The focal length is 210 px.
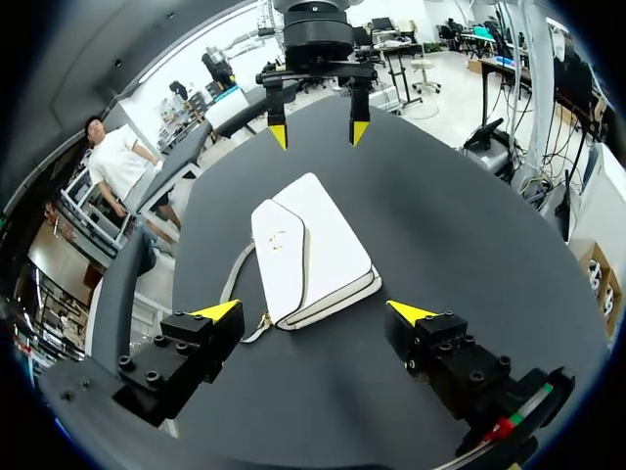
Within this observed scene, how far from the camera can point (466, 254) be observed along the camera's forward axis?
216 millimetres

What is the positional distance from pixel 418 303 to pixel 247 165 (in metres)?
0.596

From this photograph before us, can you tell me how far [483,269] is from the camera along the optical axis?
19.4 cm

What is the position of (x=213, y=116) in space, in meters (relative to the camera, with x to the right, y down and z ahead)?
(-0.772, -0.916, 1.295)

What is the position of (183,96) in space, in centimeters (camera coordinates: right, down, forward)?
(-302.7, -320.9, 334.4)

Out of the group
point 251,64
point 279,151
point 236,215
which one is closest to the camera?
point 236,215

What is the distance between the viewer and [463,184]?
27.1 centimetres

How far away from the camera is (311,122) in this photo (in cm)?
61.5

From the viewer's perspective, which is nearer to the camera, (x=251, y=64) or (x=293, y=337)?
(x=293, y=337)

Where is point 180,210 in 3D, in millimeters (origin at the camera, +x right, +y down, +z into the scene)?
(-1925, -343, 2567)

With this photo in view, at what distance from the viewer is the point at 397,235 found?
0.277 meters

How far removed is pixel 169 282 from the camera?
173.1cm

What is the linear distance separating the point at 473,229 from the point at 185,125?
5.805 metres

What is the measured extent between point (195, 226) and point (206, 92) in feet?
16.669

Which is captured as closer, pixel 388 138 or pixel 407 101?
pixel 388 138

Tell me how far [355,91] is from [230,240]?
37.2 cm

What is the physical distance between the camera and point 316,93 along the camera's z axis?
3.322 metres

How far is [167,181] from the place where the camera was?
1.224 metres

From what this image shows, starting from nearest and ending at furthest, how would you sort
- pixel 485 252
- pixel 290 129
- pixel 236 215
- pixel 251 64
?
pixel 485 252, pixel 236 215, pixel 290 129, pixel 251 64

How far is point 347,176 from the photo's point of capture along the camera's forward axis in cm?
38.8

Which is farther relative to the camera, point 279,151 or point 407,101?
point 407,101

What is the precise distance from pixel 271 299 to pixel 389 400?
189 millimetres

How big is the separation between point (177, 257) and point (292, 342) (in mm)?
446
